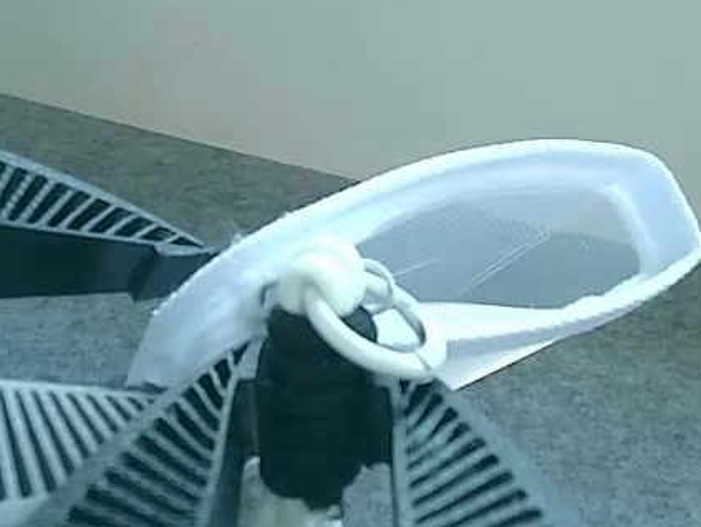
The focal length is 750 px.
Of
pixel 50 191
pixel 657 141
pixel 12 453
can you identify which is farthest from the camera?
pixel 657 141

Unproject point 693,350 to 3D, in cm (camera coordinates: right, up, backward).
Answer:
(19.3, -4.9, -42.4)

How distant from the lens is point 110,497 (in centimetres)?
9.0

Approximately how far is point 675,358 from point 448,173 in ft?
1.023

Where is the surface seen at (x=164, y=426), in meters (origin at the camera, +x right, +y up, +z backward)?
(-0.026, -0.023, -0.106)

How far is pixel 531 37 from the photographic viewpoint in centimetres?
44.3

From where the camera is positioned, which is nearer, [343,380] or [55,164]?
[343,380]

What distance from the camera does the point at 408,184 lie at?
15.3 centimetres

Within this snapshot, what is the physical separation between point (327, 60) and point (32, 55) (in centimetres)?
22.5

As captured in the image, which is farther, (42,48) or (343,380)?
(42,48)

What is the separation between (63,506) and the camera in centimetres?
8.7

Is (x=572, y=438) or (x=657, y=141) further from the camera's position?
(x=657, y=141)

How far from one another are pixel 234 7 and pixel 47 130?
17.1 centimetres

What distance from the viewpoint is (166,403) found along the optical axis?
0.360 feet

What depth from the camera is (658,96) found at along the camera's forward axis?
1.450 ft

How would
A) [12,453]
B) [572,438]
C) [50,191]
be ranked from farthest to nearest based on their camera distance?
[572,438] > [50,191] > [12,453]

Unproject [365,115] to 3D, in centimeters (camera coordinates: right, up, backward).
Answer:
(1.0, 10.0, -49.9)

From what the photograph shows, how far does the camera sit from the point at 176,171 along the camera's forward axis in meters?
0.512

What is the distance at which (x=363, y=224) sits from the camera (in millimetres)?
150

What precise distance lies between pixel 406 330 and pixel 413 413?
22 millimetres

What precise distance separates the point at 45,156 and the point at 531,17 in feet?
1.094

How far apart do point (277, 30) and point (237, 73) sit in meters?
0.045

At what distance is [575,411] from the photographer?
0.372m
